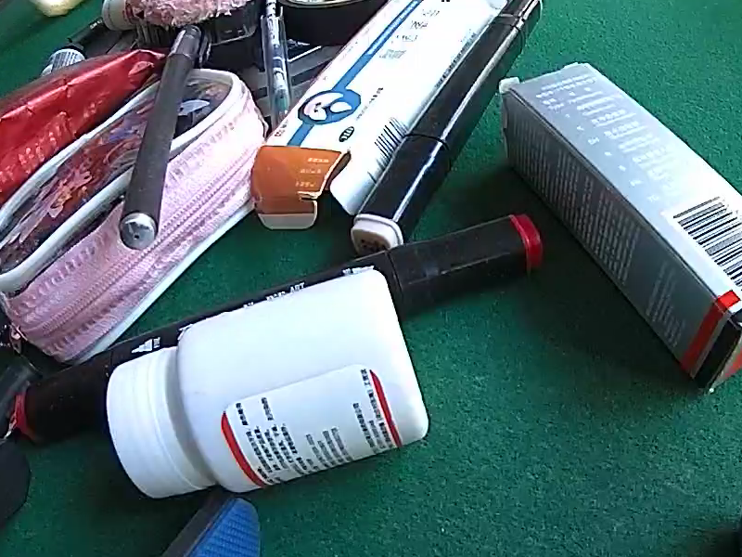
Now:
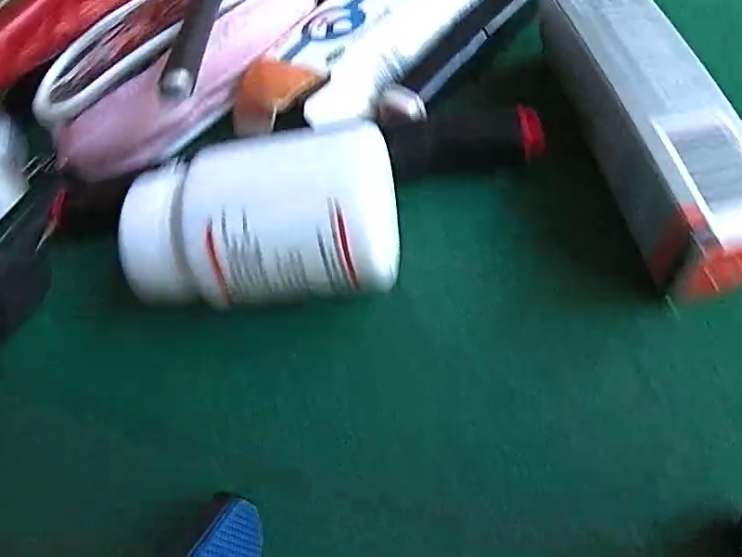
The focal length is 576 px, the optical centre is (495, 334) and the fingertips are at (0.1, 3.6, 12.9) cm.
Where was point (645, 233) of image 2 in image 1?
[669, 324]
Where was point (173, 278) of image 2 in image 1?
[185, 472]
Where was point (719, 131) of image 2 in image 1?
[723, 206]
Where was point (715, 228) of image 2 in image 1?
out of view
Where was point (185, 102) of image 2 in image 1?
[145, 257]
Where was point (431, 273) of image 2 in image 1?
[458, 403]
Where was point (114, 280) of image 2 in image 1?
[108, 474]
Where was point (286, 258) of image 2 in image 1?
[315, 434]
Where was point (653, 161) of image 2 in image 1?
[673, 252]
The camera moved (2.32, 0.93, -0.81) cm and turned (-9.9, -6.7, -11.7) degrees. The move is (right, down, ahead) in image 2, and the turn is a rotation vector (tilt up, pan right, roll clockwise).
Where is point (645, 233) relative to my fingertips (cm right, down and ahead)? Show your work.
Same point in image 1: (669, 324)
Lens distortion: small
Corrected for the turn = (669, 324) rotated by (9.9, 6.7, 11.7) degrees = (757, 266)
Disparity in x = 757 - 645 = 112 px
Pixels from centre = 757 - 495 = 262 px
Depth = (focal length * move right - pixels from centre * move ahead) / disparity = (576 * 2.32 - 262 * (-0.81)) / 112 = (1336.32 - (-212.22)) / 112 = 1548.54 / 112 = 13.8 cm
Right of the camera = (x - centre x) * depth / focal length = (645 - 495) * 13.8 / 576 = 3.6 cm
Down from the camera = (y - centre y) * depth / focal length = (233 - 334) * 13.8 / 576 = -2.4 cm
Offset = (right, down, depth) - fingertips = (3.6, -2.4, 13.8) - (0.1, 3.6, 12.9) = (3.5, -6.0, 0.9) cm
Between the fingers? no
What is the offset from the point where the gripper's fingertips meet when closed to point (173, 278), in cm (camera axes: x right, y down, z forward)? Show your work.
Same point in image 1: (185, 472)
Lens distortion: large, but it has little effect on this depth
Corrected for the turn = (185, 472) rotated by (9.9, 6.7, 11.7) degrees = (261, 312)
Disparity in x = 261 - 173 = 88 px
Pixels from centre = 261 - 495 = -234 px
Depth = (focal length * move right - pixels from centre * move ahead) / disparity = (576 * 2.32 - (-234) * (-0.81)) / 88 = (1336.32 - 189.54) / 88 = 1146.78 / 88 = 13.0 cm
Right of the camera ~ -8.2 cm
Down from the camera ~ -1.5 cm
Offset = (right, down, depth) - fingertips = (-8.2, -1.5, 13.0) - (0.1, 3.6, 12.9) = (-8.3, -5.1, 0.1) cm
Between the fingers? no
